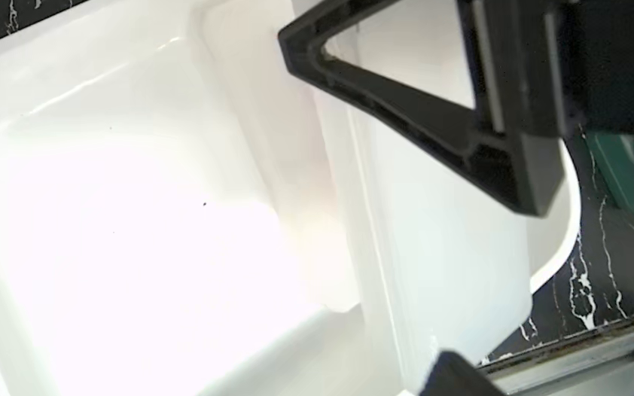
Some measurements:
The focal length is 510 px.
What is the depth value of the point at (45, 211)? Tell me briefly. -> The point at (45, 211) sits about 27.1 cm away.
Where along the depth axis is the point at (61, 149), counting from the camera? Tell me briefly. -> It's about 27.3 cm away.
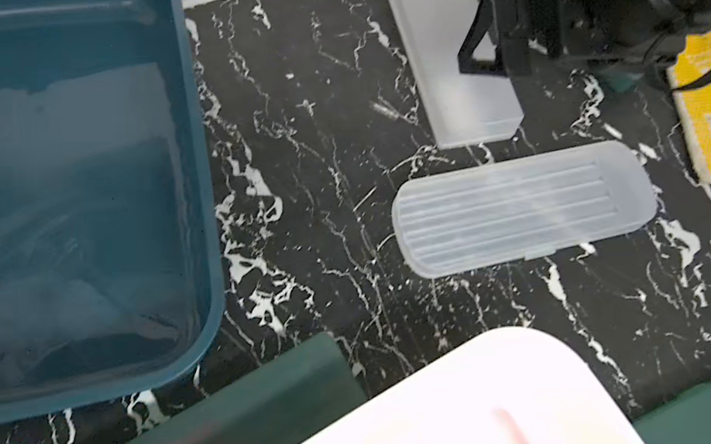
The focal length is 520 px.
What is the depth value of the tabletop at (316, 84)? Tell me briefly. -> The tabletop at (316, 84) sits about 47.7 cm away.
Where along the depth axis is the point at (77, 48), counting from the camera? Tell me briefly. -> It's about 45.2 cm away.
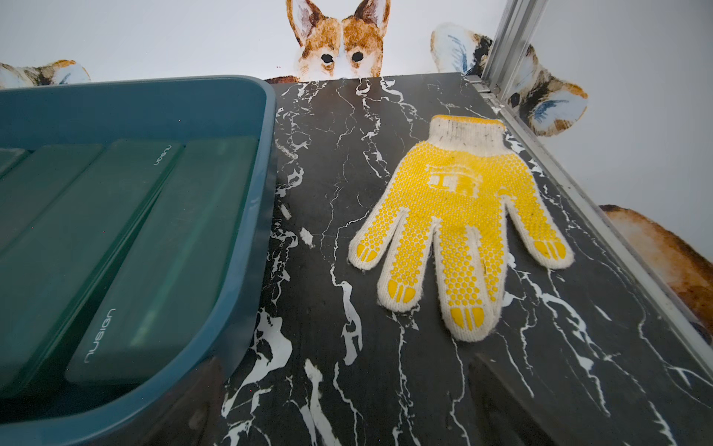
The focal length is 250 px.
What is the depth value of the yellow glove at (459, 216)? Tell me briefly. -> The yellow glove at (459, 216) sits about 20.6 cm away.
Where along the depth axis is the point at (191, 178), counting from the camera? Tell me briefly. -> It's about 21.0 cm away.
